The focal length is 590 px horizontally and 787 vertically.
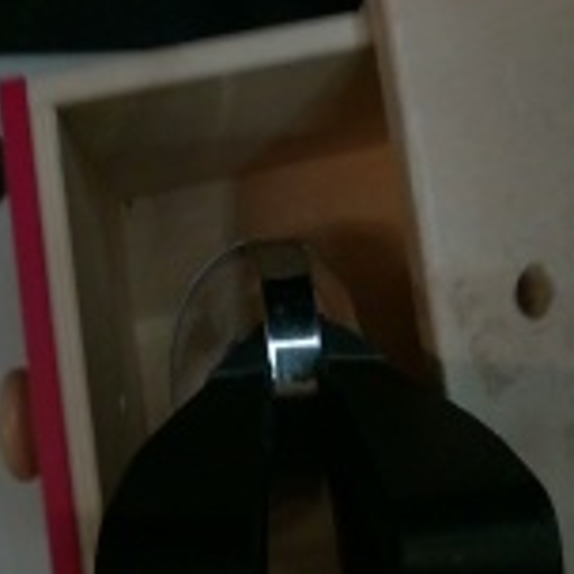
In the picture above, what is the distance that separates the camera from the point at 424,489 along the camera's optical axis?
0.252 feet

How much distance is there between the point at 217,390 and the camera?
0.333ft

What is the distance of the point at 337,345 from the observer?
0.119 m

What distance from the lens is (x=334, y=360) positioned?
4.47 inches

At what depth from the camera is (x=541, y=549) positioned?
73 millimetres

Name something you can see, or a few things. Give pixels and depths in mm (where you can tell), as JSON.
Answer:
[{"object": "open drawer", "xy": [194, 198]}, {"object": "cutter", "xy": [281, 349], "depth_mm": 116}]

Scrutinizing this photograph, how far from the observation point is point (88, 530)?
0.108 m

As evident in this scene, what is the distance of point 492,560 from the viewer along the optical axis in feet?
0.237

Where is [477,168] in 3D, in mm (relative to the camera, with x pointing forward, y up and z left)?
(123, 18, -39)

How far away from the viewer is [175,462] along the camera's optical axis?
0.268 feet

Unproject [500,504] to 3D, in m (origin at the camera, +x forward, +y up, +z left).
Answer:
(0.074, -0.020, -0.026)
